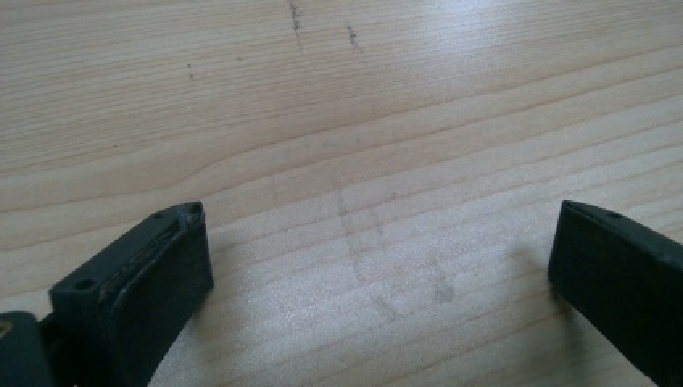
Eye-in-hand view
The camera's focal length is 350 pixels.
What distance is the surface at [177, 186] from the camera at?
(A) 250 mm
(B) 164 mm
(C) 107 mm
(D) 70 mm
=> C
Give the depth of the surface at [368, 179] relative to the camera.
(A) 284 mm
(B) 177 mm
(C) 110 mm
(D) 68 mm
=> C
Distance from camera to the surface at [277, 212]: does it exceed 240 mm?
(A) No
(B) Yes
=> A
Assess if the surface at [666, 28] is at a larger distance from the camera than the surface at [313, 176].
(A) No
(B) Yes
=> B
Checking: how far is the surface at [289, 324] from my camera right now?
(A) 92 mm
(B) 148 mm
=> A
